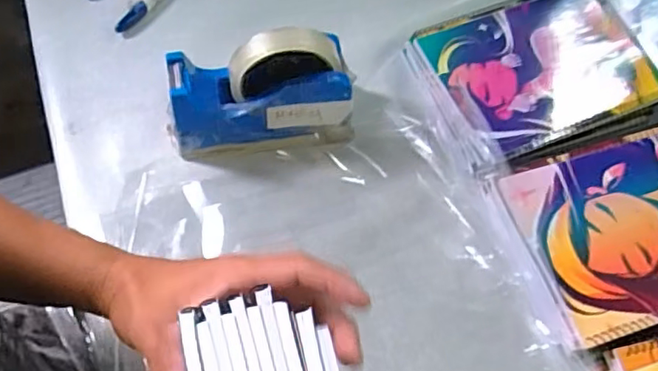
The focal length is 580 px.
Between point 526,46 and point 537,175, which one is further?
point 526,46

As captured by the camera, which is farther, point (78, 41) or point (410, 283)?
point (78, 41)

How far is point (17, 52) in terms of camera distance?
3.604ft

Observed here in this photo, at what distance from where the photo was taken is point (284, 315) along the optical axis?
26.7cm

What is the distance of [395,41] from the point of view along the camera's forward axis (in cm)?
59.8

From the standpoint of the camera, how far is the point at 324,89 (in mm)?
477

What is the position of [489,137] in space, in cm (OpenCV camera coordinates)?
(14.3, -4.2, 51.5)

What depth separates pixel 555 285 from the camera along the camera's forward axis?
1.500ft

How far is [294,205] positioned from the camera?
0.505 m

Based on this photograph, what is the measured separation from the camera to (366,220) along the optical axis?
50.3 centimetres

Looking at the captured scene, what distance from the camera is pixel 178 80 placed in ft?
1.502

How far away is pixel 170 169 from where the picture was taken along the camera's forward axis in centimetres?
51.8

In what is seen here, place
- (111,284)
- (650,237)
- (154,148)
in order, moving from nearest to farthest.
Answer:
(111,284), (650,237), (154,148)

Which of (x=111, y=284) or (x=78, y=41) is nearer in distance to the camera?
(x=111, y=284)

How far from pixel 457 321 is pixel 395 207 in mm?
109

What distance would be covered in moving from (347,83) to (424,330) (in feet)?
0.696

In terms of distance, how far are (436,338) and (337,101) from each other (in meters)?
0.210

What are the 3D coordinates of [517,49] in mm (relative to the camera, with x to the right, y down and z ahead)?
(180, -130, 555)

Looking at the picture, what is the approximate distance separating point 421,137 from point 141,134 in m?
0.260

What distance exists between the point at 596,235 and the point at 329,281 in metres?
0.276

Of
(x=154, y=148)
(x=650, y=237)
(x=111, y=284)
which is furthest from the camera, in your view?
(x=154, y=148)

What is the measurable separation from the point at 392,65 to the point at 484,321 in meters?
0.260

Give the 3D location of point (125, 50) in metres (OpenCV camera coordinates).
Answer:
(-0.204, -0.135, 0.575)
